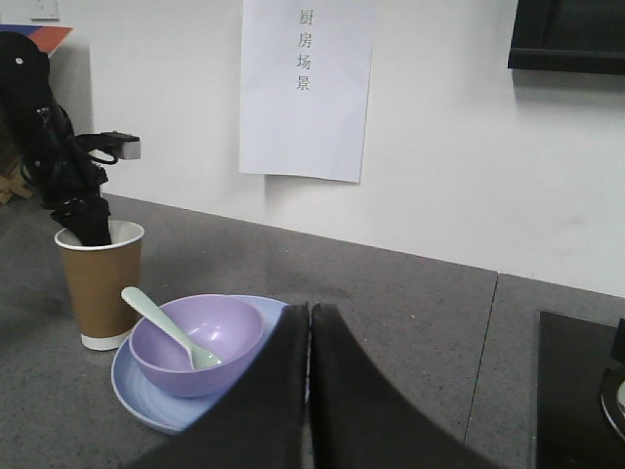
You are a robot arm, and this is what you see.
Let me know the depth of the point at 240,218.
Maybe 95.3 cm.

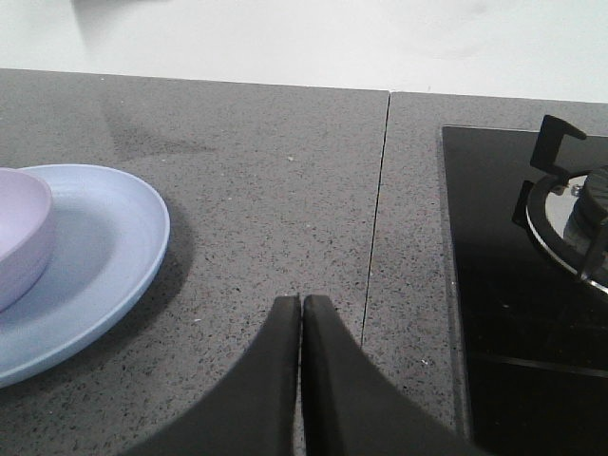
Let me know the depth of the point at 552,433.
Maybe 23.9 cm.

